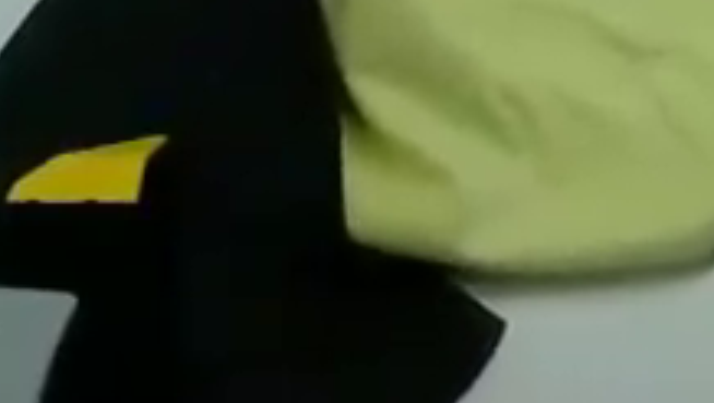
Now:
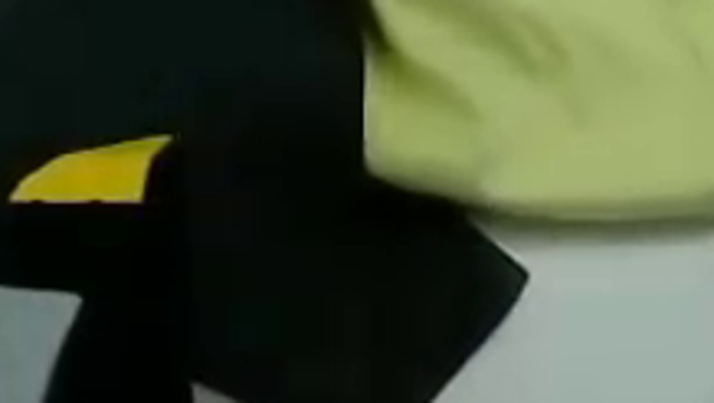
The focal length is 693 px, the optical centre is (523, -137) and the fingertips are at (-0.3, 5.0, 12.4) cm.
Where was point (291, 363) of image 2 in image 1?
out of view
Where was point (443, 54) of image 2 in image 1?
[416, 124]
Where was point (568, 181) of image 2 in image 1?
[542, 238]
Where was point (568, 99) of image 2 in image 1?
[537, 160]
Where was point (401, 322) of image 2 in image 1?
[388, 374]
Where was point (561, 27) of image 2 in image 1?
[528, 92]
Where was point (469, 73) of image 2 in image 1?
[442, 141]
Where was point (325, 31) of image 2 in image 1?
[302, 105]
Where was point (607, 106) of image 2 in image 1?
[576, 164]
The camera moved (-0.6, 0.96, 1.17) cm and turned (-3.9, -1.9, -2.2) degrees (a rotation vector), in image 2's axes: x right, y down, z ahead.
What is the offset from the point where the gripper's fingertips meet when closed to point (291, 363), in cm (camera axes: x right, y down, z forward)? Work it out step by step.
In image 1: out of view, so can't triangulate
Depth by eye ≈ 11.3 cm
Right of the camera ≈ -5.0 cm
Down from the camera ≈ 10.7 cm
From the fingertips = (right, down, depth) - fingertips = (-5.0, 10.7, 11.3) - (-0.3, 5.0, 12.4) = (-4.7, 5.7, -1.1) cm
Between the fingers? no
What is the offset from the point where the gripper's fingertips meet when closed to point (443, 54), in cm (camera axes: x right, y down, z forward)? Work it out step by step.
In image 1: (416, 124)
Lens distortion: too large to triangulate
Depth by eye ≈ 19.0 cm
Right of the camera ≈ -2.3 cm
Down from the camera ≈ 5.4 cm
From the fingertips = (right, down, depth) - fingertips = (-2.3, 5.4, 19.0) - (-0.3, 5.0, 12.4) = (-2.0, 0.4, 6.6) cm
Between the fingers? no
